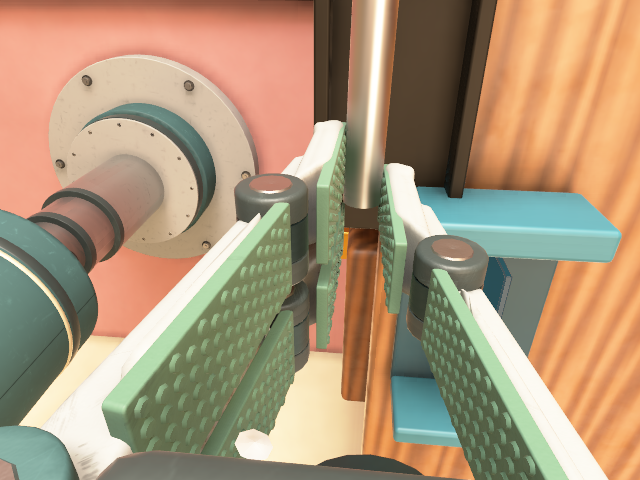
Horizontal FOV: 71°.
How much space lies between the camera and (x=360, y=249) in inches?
20.98

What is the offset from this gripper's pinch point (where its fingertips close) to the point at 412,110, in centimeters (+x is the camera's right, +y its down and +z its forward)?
(4.7, -7.8, 12.9)

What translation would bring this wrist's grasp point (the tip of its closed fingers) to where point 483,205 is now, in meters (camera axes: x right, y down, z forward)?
(0.093, -0.013, 0.123)

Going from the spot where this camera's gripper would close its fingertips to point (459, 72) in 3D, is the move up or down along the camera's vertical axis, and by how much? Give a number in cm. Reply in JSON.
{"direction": "up", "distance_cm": 9.9}

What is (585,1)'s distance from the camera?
273 mm

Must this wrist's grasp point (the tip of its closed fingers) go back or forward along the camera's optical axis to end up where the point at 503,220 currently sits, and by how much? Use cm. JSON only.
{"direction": "forward", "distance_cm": 10.4}

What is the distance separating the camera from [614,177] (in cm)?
32.4

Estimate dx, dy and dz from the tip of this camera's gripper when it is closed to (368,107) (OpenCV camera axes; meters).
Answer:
(0.001, -0.038, -0.012)

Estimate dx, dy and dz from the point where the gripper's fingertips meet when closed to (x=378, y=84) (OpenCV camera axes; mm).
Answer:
(5, -45, -16)

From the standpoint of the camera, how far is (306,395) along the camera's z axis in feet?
4.415

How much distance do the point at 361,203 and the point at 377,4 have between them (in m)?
0.072

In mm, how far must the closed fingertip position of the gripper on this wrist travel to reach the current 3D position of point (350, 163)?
20

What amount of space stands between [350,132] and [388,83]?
2.2cm

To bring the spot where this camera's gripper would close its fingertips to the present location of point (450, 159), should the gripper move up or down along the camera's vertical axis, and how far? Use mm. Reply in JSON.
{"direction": "up", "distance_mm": 45}

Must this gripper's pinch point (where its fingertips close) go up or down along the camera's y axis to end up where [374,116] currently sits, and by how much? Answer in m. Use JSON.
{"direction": "up", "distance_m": 0.035}

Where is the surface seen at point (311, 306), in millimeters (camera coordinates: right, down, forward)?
(-3, 23, 156)

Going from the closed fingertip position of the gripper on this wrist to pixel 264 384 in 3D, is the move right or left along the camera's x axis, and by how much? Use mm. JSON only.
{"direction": "left", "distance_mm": 30}

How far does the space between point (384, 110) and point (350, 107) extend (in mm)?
13

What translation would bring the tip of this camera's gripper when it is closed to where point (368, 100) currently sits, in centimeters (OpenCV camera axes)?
(0.1, -4.0, -1.3)

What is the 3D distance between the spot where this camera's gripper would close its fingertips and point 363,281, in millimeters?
378
